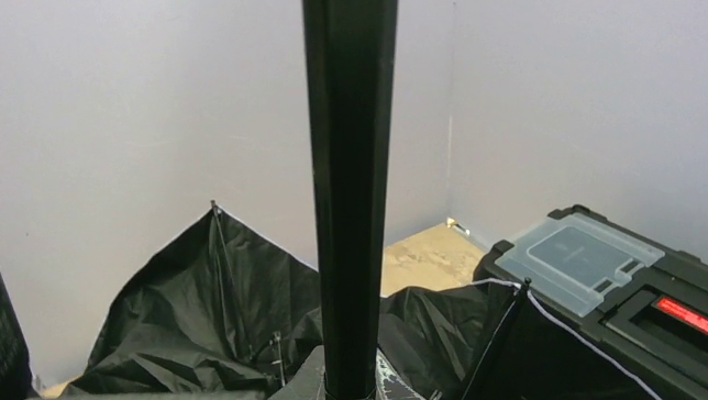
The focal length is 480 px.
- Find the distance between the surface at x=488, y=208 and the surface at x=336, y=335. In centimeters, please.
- approx. 79 cm
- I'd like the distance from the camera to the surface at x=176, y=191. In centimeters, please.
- approx. 66 cm
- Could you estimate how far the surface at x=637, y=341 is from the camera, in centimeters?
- approx. 39 cm
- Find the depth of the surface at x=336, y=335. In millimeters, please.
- approx. 71 mm
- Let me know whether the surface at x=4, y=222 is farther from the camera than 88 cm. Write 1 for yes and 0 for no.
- 0
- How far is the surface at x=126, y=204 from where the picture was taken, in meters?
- approx. 0.63 m
